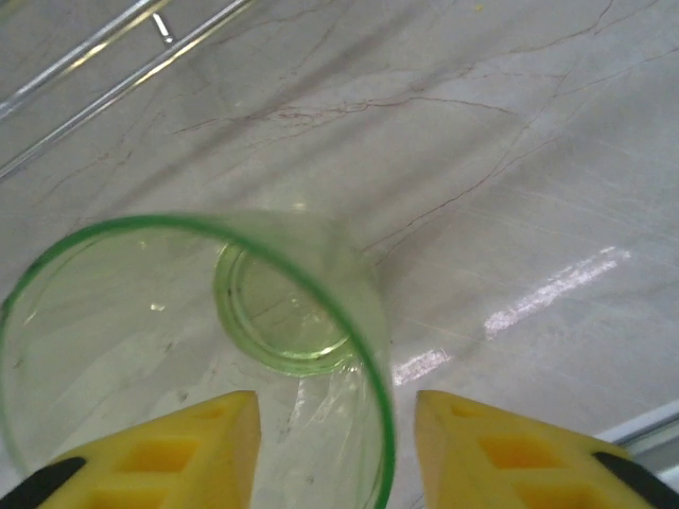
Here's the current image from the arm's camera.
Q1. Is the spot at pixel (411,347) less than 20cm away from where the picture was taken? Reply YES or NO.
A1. YES

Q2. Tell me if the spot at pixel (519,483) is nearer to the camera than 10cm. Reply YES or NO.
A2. YES

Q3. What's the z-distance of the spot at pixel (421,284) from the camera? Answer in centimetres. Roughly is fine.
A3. 14

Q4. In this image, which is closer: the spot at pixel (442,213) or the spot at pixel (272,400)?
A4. spot at pixel (442,213)

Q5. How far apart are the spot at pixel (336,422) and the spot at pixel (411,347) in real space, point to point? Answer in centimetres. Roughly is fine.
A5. 4

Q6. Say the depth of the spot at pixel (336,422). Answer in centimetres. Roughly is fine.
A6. 15

